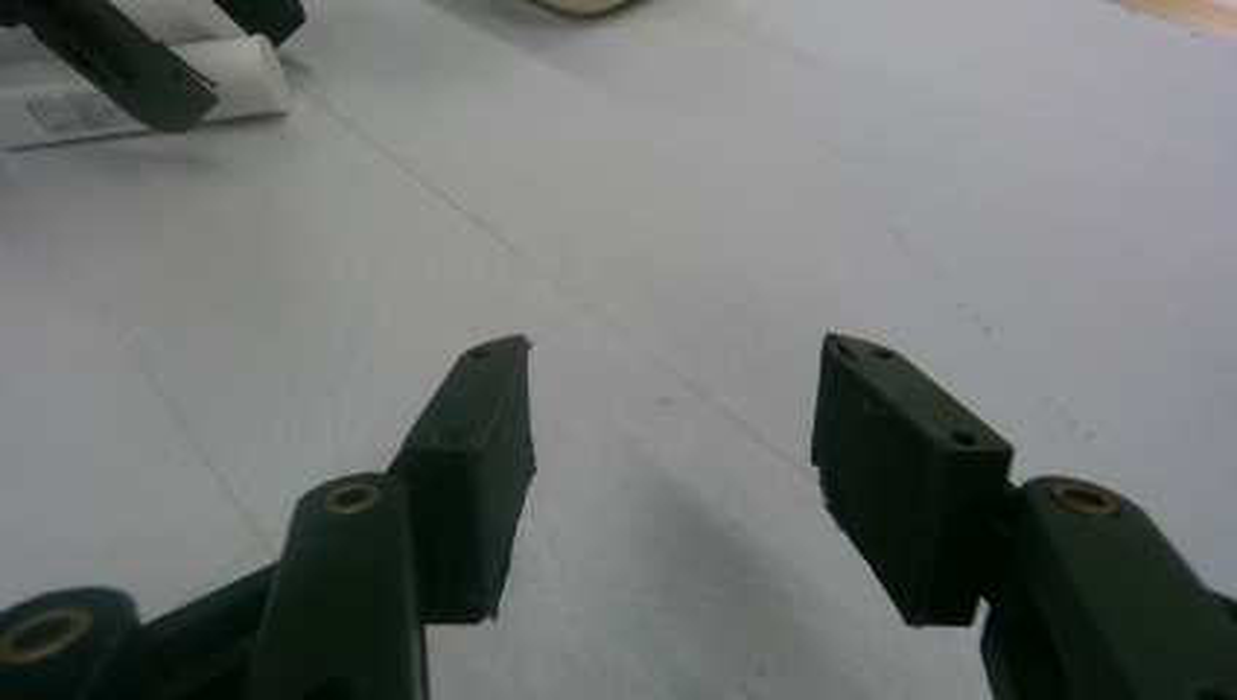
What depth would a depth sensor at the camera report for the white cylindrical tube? The camera is 19.5 cm from the white cylindrical tube.
